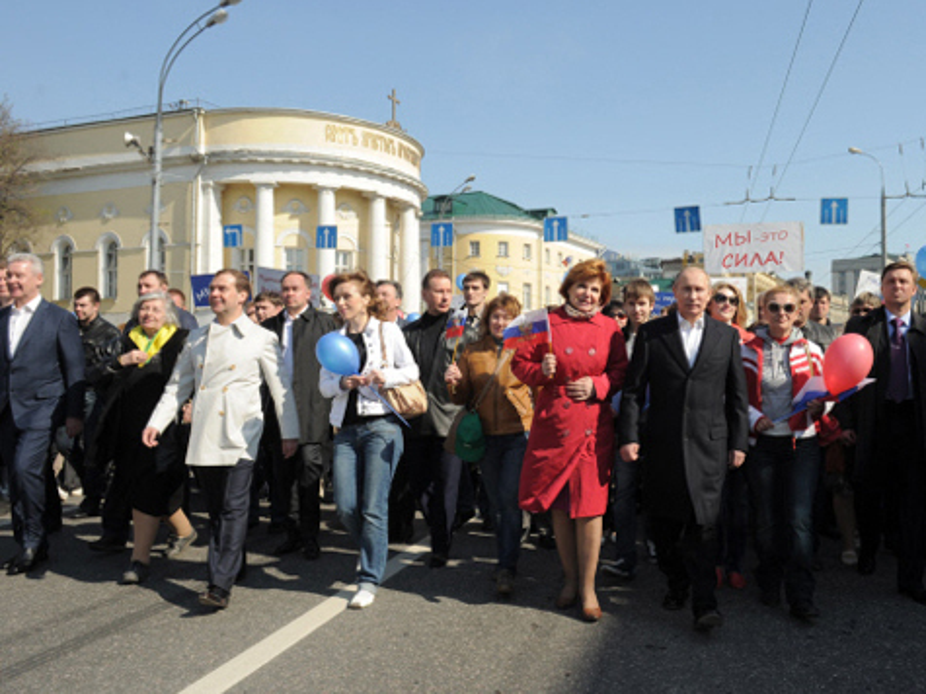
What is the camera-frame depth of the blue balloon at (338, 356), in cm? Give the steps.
Edge pixels: (315, 353), (359, 353)
Physical size parallel to the image plane ≈ 26.1 cm
Size in the image = 359 - 315 = 44 px
Focal length ≈ 810 px
Distance from the camera = focal length * physical size / size in the image = 810 * 26.1 / 44 = 480.5 cm
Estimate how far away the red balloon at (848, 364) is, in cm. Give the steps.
Edge pixels: (848, 333), (848, 390)
Physical size parallel to the image plane ≈ 32.3 cm
Size in the image = 390 - 333 = 57 px
Distance from the camera = focal length * physical size / size in the image = 810 * 32.3 / 57 = 459.0 cm
